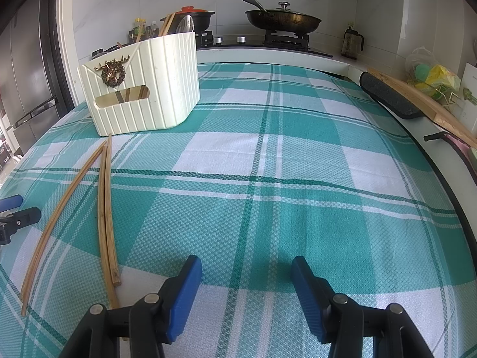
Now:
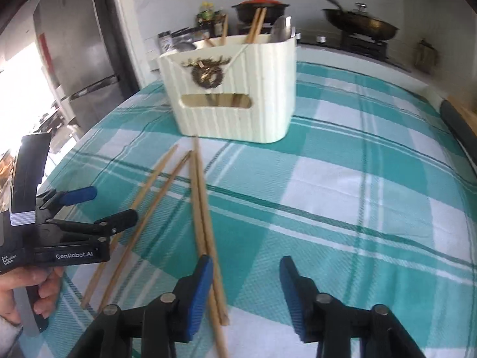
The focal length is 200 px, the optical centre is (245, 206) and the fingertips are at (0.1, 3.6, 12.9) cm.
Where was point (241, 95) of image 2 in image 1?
[142, 87]
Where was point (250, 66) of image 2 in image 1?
[144, 59]
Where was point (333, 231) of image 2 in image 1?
[223, 184]
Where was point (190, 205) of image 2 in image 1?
[97, 188]
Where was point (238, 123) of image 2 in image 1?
[141, 114]
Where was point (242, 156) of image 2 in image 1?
[145, 142]
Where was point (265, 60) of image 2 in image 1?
[156, 52]
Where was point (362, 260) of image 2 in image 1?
[257, 204]
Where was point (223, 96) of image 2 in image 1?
[130, 92]
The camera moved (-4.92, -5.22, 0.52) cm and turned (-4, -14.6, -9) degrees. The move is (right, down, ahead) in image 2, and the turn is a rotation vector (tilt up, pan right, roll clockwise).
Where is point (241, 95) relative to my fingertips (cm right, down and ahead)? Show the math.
In image 1: (142, 87)
Lens distortion: too large to triangulate
Depth ≈ 19.5 cm
Right of the camera ≈ -0.4 cm
Down from the camera ≈ -12.3 cm
Offset = (right, down, depth) - fingertips = (-0.4, -12.3, 19.5) - (0.1, 3.6, 12.9) = (-0.5, -15.9, 6.6) cm
Is that point where the fingertips would close? no
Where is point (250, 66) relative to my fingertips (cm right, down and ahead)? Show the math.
In image 1: (144, 59)
Lens distortion: too large to triangulate
Depth ≈ 16.0 cm
Right of the camera ≈ 0.6 cm
Down from the camera ≈ -13.8 cm
Offset = (right, down, depth) - fingertips = (0.6, -13.8, 16.0) - (0.1, 3.6, 12.9) = (0.5, -17.4, 3.1) cm
Is that point where the fingertips would close? no
